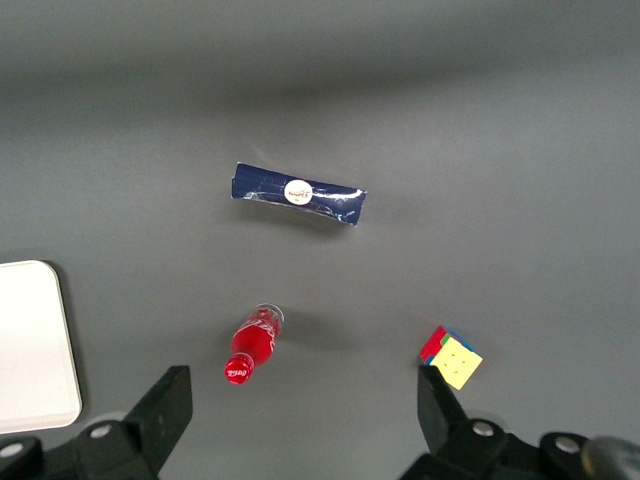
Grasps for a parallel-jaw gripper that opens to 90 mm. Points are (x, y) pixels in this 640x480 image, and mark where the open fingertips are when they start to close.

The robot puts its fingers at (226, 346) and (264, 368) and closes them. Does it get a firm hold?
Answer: Yes

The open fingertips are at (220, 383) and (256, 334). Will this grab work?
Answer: Yes

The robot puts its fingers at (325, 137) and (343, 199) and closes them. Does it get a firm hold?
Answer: No

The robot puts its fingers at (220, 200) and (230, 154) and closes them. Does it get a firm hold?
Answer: No

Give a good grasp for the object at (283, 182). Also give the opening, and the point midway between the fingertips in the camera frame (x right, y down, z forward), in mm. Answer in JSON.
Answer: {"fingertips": [[294, 217], [304, 171]], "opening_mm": 58, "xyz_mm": [-31, -57, 476]}

